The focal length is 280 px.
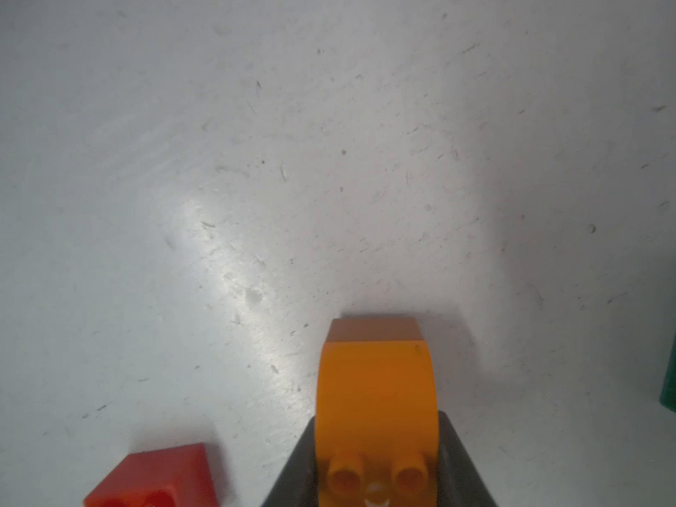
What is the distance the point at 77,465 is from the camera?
11.7 cm

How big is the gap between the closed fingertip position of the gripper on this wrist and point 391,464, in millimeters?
24

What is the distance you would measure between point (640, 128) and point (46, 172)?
0.208 meters

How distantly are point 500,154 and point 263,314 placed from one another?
0.102m

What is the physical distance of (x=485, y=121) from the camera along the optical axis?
3.86 inches

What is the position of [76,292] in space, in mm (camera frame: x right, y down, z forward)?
(-93, 13, 108)

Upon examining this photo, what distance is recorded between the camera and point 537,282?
10.4 centimetres

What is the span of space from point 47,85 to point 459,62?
0.444 feet

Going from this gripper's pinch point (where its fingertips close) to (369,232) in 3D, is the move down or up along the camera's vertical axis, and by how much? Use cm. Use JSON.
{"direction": "up", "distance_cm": 6.2}

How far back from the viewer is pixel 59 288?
108 mm

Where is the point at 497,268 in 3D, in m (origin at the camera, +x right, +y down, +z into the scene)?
(0.061, 0.005, 0.103)

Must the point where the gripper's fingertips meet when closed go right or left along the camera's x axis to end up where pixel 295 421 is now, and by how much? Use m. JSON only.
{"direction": "left", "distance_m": 0.028}

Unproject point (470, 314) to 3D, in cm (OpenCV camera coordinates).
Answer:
(5.2, 2.2, 10.6)

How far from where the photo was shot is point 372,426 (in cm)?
7.0

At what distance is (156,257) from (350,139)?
8.0 centimetres

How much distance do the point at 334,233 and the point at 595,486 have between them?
0.503 ft

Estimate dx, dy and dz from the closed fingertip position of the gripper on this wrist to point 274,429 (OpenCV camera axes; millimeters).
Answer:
(-37, 12, 22)

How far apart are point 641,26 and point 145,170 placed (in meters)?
0.177

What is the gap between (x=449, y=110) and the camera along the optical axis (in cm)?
9.8

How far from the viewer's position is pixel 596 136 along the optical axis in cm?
9.7

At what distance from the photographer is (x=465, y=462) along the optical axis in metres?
0.066

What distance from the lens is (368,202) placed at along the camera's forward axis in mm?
102
